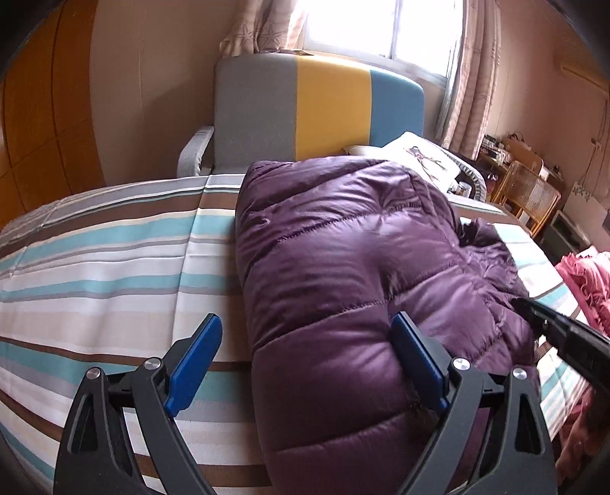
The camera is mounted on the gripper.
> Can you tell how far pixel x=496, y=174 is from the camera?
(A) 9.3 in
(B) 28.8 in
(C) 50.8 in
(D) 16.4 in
C
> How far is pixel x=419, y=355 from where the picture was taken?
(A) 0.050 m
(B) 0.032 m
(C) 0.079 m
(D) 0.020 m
C
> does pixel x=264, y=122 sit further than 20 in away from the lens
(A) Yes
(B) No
A
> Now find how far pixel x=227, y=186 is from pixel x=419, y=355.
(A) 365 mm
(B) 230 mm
A
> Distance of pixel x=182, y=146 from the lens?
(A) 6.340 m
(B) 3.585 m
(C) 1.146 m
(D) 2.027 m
C
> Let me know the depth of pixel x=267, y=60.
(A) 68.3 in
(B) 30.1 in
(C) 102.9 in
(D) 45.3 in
B
